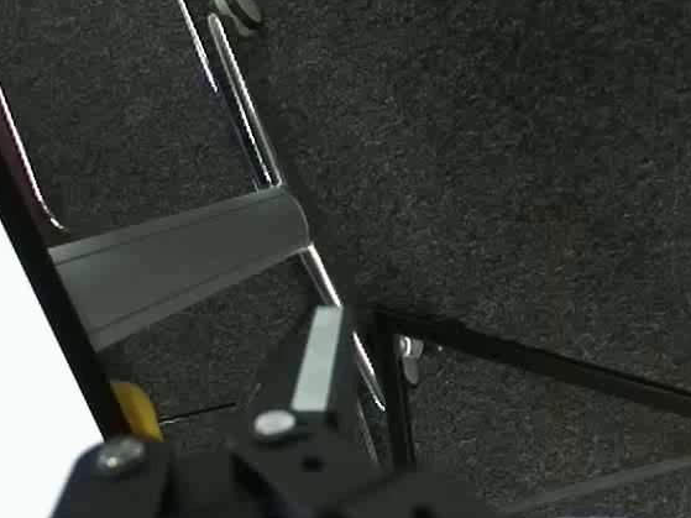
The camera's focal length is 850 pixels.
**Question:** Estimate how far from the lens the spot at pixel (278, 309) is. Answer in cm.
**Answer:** 130 centimeters

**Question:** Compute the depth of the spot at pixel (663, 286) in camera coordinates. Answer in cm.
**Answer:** 113 centimeters

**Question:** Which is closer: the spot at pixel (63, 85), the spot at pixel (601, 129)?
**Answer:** the spot at pixel (601, 129)

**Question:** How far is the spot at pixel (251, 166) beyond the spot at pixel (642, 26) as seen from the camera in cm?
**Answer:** 21 centimeters

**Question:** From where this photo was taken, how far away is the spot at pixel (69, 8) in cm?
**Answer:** 133 centimeters

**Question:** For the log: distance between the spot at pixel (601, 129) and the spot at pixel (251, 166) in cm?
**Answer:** 51 centimeters

